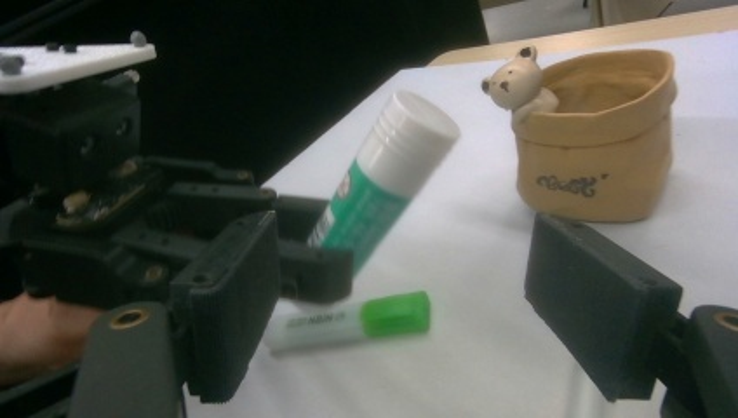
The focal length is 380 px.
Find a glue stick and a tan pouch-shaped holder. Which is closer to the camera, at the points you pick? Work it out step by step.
Glue stick: pixel (413, 134), depth ≈ 11.3 cm
Tan pouch-shaped holder: pixel (592, 147), depth ≈ 19.2 cm
Depths: 11.3 < 19.2
Closer: glue stick
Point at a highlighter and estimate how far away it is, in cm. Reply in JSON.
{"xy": [392, 316], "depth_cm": 22.7}
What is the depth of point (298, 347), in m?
0.256
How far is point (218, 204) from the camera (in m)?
0.173
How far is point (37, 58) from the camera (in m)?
0.146
